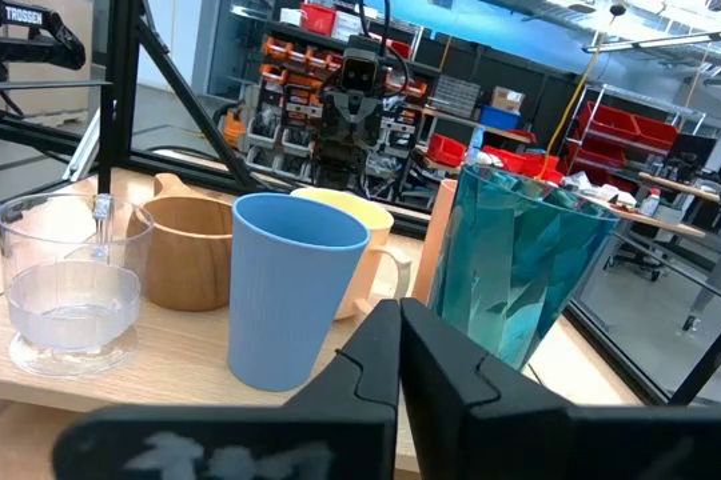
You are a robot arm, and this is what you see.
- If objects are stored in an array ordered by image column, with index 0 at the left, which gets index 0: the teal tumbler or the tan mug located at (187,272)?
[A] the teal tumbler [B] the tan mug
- [B]
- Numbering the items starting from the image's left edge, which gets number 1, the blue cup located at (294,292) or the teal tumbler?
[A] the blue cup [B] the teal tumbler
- [A]
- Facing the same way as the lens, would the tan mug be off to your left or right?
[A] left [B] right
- [A]
